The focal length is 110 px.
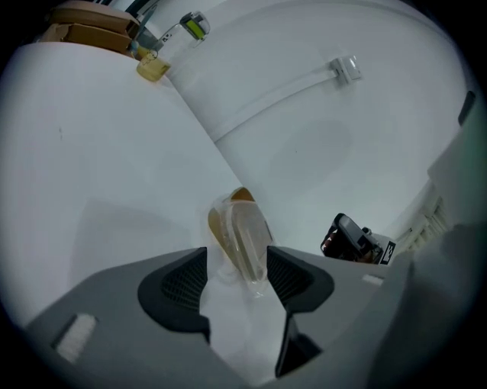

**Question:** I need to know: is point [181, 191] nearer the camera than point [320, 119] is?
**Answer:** Yes.

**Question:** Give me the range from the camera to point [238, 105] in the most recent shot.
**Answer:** The camera is 11.6 inches from point [238, 105] in the most recent shot.

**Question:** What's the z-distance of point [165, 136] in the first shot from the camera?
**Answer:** About 6.5 inches from the camera.

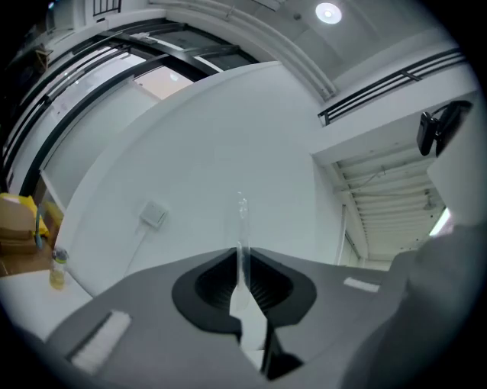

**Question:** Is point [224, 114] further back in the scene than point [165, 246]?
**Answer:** Yes.

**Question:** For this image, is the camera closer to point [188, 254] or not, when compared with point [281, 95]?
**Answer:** Yes.

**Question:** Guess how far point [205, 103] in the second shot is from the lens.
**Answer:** Somewhere near 22.7 inches.

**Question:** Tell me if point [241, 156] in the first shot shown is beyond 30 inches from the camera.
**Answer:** No.

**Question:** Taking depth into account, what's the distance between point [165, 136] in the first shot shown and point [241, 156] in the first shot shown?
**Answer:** Approximately 10.2 inches.

